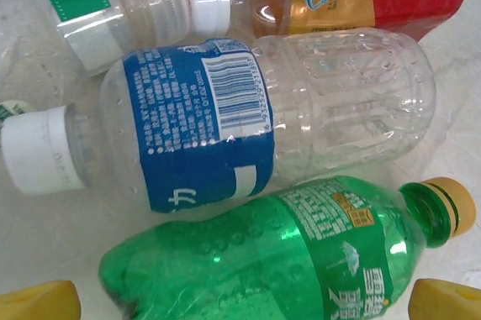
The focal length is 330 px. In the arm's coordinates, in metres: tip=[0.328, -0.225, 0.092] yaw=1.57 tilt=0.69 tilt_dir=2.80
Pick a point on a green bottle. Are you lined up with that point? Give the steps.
Green bottle: at (262, 283)
Spot straight below the gripper: (231, 290)
Gap right in the picture ≈ 0.011 m
Gap up in the picture ≈ 0.002 m
Picture right, in the arm's axes = (cos(yaw), sin(yaw)) = (cos(1.57), sin(1.57)) = (0.001, 1.000)
Picture up, in the arm's axes = (-sin(yaw), cos(yaw)) = (-1.000, 0.001)
Move = gap right × picture right + gap up × picture up = 0.011 × (0.001, 1.000) + 0.002 × (-1.000, 0.001) = (-0.002, 0.011) m
Target = tip + move = (0.328, -0.225) + (-0.002, 0.011) = (0.326, -0.214) m
Length of the move = √((-0.002)² + 0.011²) = 0.011 m
Lined up (within 0.02 m)? 0.011 < 0.02, so yes
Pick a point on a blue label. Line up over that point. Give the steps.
Blue label: at (254, 123)
Spot straight below the gripper: (231, 290)
Gap right in the picture ≈ 0.006 m
Gap up in the picture ≈ 0.055 m
Picture right, in the arm's axes = (cos(yaw), sin(yaw)) = (cos(1.57), sin(1.57)) = (0.001, 1.000)
Picture up, in the arm's axes = (-sin(yaw), cos(yaw)) = (-1.000, 0.001)
Move = gap right × picture right + gap up × picture up = 0.006 × (0.001, 1.000) + 0.055 × (-1.000, 0.001) = (-0.055, 0.006) m
Target = tip + move = (0.328, -0.225) + (-0.055, 0.006) = (0.273, -0.219) m
Length of the move = √((-0.055)² + 0.006²) = 0.055 m
Already lined up (within 0.02 m)? 0.055 ≥ 0.02, so no
